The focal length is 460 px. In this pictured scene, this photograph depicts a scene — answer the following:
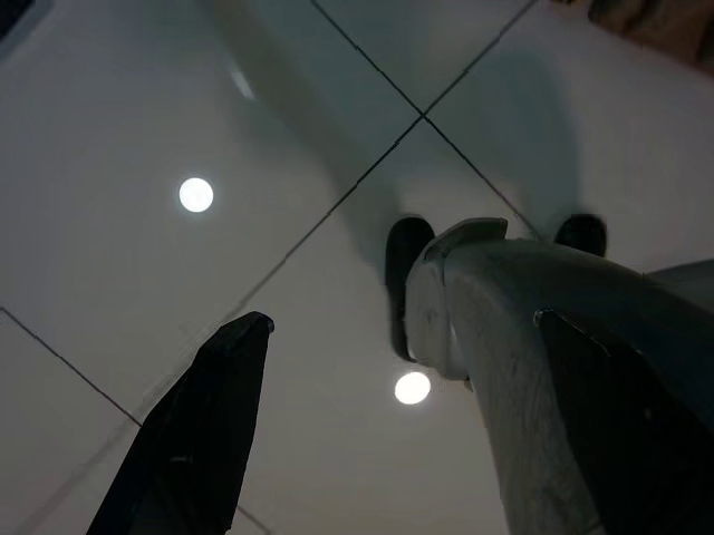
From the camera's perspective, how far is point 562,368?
9.9cm

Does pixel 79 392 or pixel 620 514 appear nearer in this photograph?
pixel 620 514

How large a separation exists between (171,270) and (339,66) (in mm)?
347

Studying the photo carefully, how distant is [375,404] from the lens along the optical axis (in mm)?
637

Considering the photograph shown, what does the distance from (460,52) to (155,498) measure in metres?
0.621

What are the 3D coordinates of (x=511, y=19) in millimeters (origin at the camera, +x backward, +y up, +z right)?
(-577, 315, 189)

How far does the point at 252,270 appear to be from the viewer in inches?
23.51

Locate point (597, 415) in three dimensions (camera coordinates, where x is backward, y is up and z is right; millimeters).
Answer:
(-84, -28, 44)

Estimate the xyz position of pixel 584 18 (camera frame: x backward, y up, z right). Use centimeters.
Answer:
(-57.8, 31.7, 28.3)

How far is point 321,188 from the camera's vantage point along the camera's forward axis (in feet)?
1.935

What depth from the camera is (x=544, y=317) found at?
0.360 feet

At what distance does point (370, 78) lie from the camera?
0.581 m

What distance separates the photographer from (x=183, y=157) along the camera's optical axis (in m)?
0.576

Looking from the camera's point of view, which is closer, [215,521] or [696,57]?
[215,521]

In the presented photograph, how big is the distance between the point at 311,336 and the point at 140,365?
243 mm

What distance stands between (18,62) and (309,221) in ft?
1.338

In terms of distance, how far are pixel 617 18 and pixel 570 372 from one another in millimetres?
622

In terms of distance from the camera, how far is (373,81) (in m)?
0.581

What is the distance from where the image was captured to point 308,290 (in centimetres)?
61.2

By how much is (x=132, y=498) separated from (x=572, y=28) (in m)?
0.688
